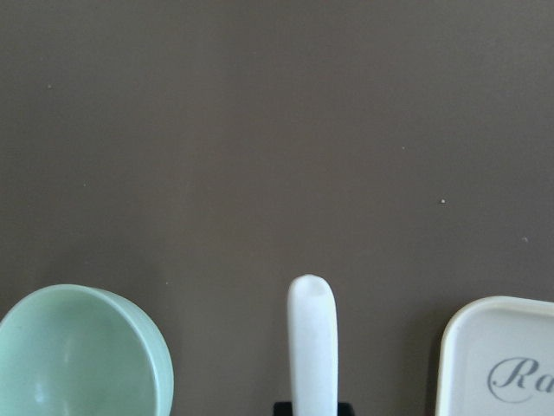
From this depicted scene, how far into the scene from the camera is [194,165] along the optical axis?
0.30 metres

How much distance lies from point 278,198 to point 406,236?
0.09 m

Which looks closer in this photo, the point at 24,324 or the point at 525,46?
the point at 525,46

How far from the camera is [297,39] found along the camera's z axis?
0.29 metres

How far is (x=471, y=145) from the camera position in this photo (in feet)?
0.83

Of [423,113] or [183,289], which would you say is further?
[183,289]

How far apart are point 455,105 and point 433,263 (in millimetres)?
102

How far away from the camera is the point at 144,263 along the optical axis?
1.000 ft

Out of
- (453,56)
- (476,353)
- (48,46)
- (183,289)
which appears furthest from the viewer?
(48,46)

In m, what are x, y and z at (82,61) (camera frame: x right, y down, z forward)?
(-0.164, -0.122, 0.335)

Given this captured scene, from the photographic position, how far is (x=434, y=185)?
257 mm

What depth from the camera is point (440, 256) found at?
0.25 m

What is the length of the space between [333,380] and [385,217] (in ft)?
0.47

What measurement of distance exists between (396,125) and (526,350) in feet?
0.52

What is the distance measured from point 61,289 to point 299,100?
0.671 feet

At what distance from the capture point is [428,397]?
247 mm

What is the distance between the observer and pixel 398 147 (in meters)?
0.27

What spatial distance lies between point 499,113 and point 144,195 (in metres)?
0.25

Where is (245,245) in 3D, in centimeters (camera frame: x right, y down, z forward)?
(-2.3, 2.8, 28.6)

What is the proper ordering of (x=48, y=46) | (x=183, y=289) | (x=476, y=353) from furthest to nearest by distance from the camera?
(x=48, y=46)
(x=183, y=289)
(x=476, y=353)

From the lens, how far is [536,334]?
23.4 centimetres

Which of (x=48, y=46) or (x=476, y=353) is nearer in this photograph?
(x=476, y=353)

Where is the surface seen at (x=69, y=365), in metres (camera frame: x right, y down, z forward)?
(-0.156, 0.119, 0.299)
